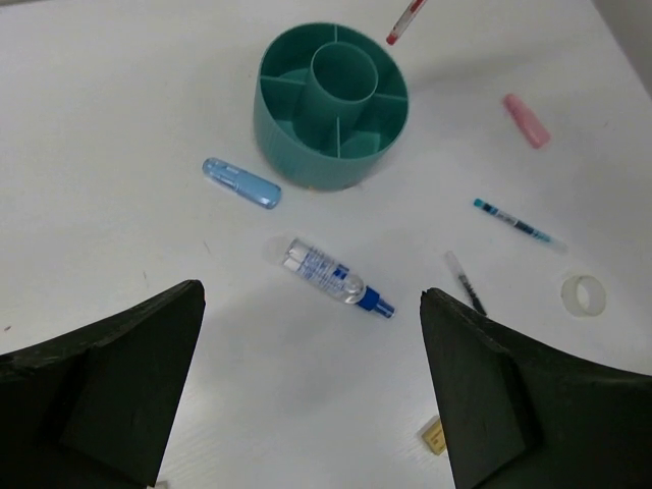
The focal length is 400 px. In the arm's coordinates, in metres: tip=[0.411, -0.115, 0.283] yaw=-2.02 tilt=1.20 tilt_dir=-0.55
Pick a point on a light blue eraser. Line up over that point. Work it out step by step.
Light blue eraser: at (257, 188)
Where the gripper would land: (251, 342)
Gap right in the picture ~ -0.007 m
Gap up in the picture ~ 0.154 m
Picture right, in the arm's axes = (cos(yaw), sin(yaw)) = (cos(-2.02), sin(-2.02)) = (-0.434, -0.901)
Picture up, in the arm's axes = (-sin(yaw), cos(yaw)) = (0.901, -0.434)
Move = gap right * picture right + gap up * picture up = -0.007 * (-0.434, -0.901) + 0.154 * (0.901, -0.434) = (0.142, -0.061) m
New position = tip + move = (0.411, -0.115) + (0.142, -0.061) = (0.553, -0.176) m
Length of the move = sqrt(0.142**2 + (-0.061)**2) = 0.155 m
Lined up before moving (within 0.02 m)? 0.155 >= 0.02, so no
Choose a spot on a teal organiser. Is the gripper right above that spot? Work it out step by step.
Teal organiser: at (327, 61)
Where the gripper would land: (251, 342)
Gap right in the picture ~ 0.043 m
Gap up in the picture ~ 0.247 m
Picture right, in the arm's axes = (cos(yaw), sin(yaw)) = (cos(-2.02), sin(-2.02)) = (-0.434, -0.901)
Picture up, in the arm's axes = (-sin(yaw), cos(yaw)) = (0.901, -0.434)
Move = gap right * picture right + gap up * picture up = 0.043 * (-0.434, -0.901) + 0.247 * (0.901, -0.434) = (0.204, -0.146) m
New position = tip + move = (0.411, -0.115) + (0.204, -0.146) = (0.615, -0.261) m
Length of the move = sqrt(0.204**2 + (-0.146)**2) = 0.251 m
Lined up (within 0.02 m)? 0.251 >= 0.02, so no
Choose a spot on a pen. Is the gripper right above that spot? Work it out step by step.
Pen: at (451, 260)
Where the gripper would land: (251, 342)
Gap right in the picture ~ 0.226 m
Gap up in the picture ~ 0.101 m
Picture right, in the arm's axes = (cos(yaw), sin(yaw)) = (cos(-2.02), sin(-2.02)) = (-0.434, -0.901)
Picture up, in the arm's axes = (-sin(yaw), cos(yaw)) = (0.901, -0.434)
Move = gap right * picture right + gap up * picture up = 0.226 * (-0.434, -0.901) + 0.101 * (0.901, -0.434) = (-0.007, -0.247) m
New position = tip + move = (0.411, -0.115) + (-0.007, -0.247) = (0.404, -0.362) m
Length of the move = sqrt((-0.007)**2 + (-0.247)**2) = 0.247 m
Lined up (within 0.02 m)? 0.247 >= 0.02, so no
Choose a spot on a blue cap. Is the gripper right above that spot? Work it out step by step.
Blue cap: at (370, 303)
Where the gripper would land: (251, 342)
Gap right in the picture ~ 0.116 m
Gap up in the picture ~ 0.041 m
Picture right, in the arm's axes = (cos(yaw), sin(yaw)) = (cos(-2.02), sin(-2.02)) = (-0.434, -0.901)
Picture up, in the arm's axes = (-sin(yaw), cos(yaw)) = (0.901, -0.434)
Move = gap right * picture right + gap up * picture up = 0.116 * (-0.434, -0.901) + 0.041 * (0.901, -0.434) = (-0.013, -0.122) m
New position = tip + move = (0.411, -0.115) + (-0.013, -0.122) = (0.398, -0.237) m
Length of the move = sqrt((-0.013)**2 + (-0.122)**2) = 0.123 m
Lined up (within 0.02 m)? 0.123 >= 0.02, so no
